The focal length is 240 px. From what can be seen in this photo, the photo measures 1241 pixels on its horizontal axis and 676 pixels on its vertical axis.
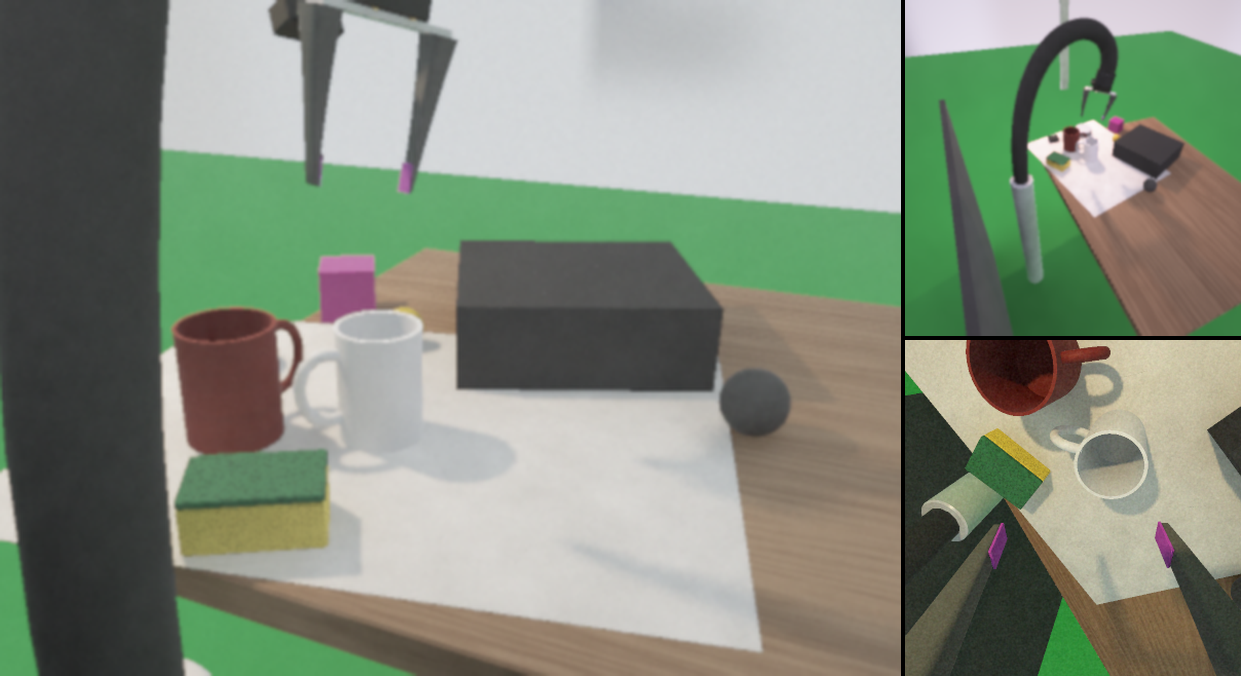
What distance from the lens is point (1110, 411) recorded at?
27.4 centimetres

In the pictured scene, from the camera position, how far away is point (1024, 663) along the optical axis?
0.81 m

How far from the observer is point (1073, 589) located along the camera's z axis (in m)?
0.47

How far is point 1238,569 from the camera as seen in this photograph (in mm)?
357

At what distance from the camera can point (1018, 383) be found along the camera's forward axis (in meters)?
0.27

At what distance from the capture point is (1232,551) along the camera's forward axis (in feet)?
1.12

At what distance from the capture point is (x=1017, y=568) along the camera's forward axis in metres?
0.88

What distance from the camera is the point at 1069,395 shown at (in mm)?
281
